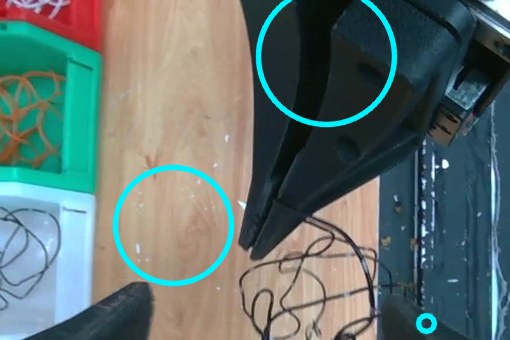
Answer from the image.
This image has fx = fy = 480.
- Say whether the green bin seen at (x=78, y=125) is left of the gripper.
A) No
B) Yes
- B
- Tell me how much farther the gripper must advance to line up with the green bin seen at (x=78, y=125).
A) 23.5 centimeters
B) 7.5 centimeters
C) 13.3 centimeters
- A
